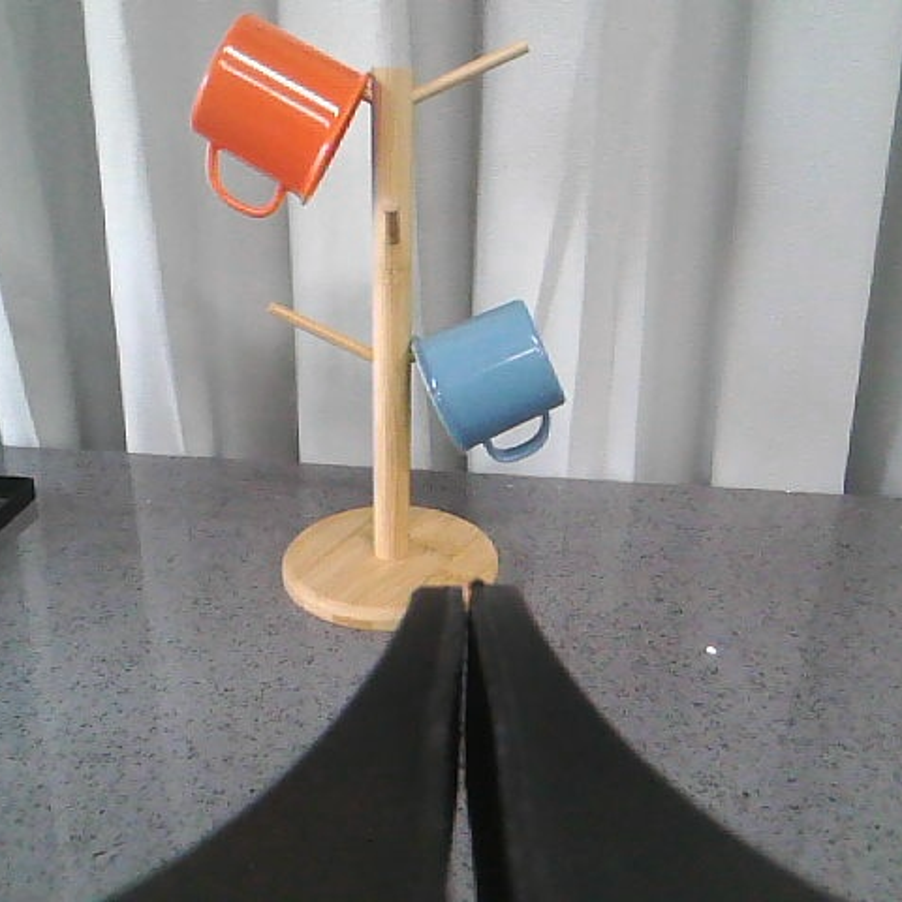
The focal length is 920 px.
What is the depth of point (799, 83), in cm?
57.7
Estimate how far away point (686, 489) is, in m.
0.685
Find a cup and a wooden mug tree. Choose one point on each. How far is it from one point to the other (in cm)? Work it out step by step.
Cup: at (277, 102), depth ≈ 43.7 cm
Wooden mug tree: at (357, 564), depth ≈ 54.9 cm
Offset across the image ≈ 23.6 cm
Depth offset = 54.9 - 43.7 = 11.2 cm
Straight-line distance = √(offset across the image² + depth offset²) = √(23.6² + 11.2²) = 26.1 cm
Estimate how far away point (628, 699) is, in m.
0.461
